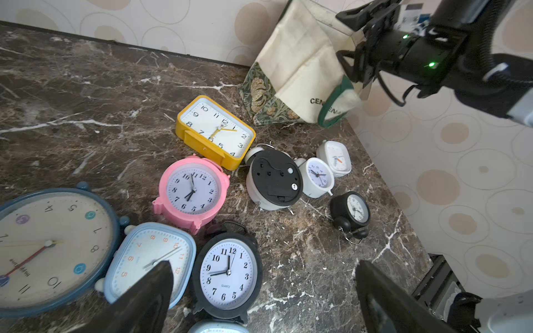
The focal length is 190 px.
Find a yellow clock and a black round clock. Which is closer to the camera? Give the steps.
Yellow clock: pixel (210, 130), depth ~ 38.2 cm
Black round clock: pixel (226, 276), depth ~ 27.6 cm
Compare the depths: 27.6 < 38.2
Closer: black round clock
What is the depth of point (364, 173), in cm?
60.9
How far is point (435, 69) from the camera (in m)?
0.26
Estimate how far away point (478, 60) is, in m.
0.22
